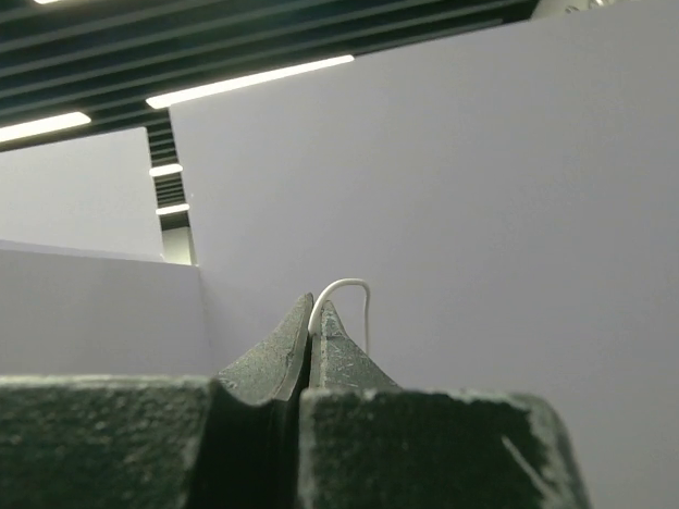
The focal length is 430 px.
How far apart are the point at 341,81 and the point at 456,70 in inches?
8.35

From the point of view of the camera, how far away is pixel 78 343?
0.542 metres

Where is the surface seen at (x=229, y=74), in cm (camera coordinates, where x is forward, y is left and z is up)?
(286.1, 74.6, 121.8)

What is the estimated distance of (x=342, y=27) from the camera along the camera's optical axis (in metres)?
2.953

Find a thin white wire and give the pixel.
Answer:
[343, 282]

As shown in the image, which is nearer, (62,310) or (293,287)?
(62,310)

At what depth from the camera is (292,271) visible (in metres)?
0.788

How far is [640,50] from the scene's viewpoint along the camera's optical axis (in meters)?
0.744

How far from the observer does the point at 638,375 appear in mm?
706

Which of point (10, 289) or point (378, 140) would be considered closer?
point (10, 289)

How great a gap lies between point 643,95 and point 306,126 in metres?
0.596

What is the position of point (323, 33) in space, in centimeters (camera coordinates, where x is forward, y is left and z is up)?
(294.3, 10.9, 153.7)

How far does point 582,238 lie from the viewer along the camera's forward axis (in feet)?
2.407

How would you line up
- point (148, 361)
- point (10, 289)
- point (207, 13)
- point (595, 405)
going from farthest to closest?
point (207, 13), point (595, 405), point (148, 361), point (10, 289)

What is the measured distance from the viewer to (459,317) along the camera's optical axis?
2.451 ft

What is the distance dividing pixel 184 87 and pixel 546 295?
2.797m

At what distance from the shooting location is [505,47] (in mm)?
769

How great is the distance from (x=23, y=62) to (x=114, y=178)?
7.072 ft
